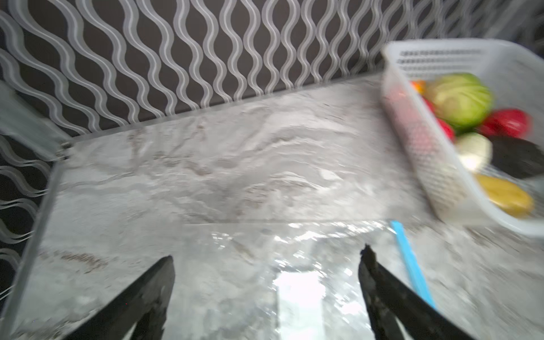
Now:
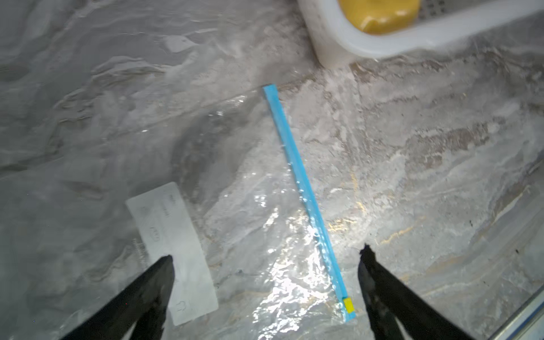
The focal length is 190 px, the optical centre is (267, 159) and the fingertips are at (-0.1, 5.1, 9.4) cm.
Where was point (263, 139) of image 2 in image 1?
[391, 264]
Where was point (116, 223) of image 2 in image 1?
[258, 291]
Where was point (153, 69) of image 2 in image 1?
[309, 185]
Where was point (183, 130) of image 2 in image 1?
[324, 233]
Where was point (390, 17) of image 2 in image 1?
[509, 205]
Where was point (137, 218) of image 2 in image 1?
[276, 293]
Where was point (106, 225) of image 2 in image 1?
[250, 290]
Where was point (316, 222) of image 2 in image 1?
out of view
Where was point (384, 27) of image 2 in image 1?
[511, 212]
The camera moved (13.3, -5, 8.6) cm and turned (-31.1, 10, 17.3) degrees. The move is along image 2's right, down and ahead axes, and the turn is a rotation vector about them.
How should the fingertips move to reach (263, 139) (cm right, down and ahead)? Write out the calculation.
Match in image 1: (391, 264)
Lens distortion: small
With the camera's turn undone = (391, 264) rotated by (31.1, -10, -17.3) degrees = (347, 120)
Shift in x = 347 - 263 = 84 px
Pixels from centre = 347 - 267 = 80 px
Depth = (focal length * move right - pixels from centre * move ahead) / shift = (190 * 13.3 - 80 * 8.6) / 84 = (2527 - 688) / 84 = 1839 / 84 = 21.9 cm
Right of the camera: about -0.4 cm
Down from the camera: about -2.1 cm
Offset = (right, down, depth) - fingertips = (-0.4, -2.1, 21.9) - (-0.1, 5.1, 9.4) = (-0.3, -7.2, 12.5) cm
If I closed now, would that point be between the fingertips? no
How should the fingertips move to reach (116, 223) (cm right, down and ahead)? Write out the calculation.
Match in image 1: (258, 291)
Lens distortion: small
With the camera's turn undone = (258, 291) rotated by (31.1, -10, -17.3) degrees = (248, 175)
Shift in x = 248 - 116 = 132 px
Pixels from centre = 248 - 267 = -19 px
Depth = (focal length * move right - pixels from centre * move ahead) / shift = (190 * 13.3 - (-19) * 8.6) / 132 = (2527 - (-163.4)) / 132 = 2690.4 / 132 = 20.4 cm
Right of the camera: about -16.2 cm
Down from the camera: about 6.5 cm
Offset = (right, down, depth) - fingertips = (-16.2, 6.5, 20.4) - (-0.1, 5.1, 9.4) = (-16.1, 1.4, 11.0) cm
If I closed now, would that point be between the fingertips? no
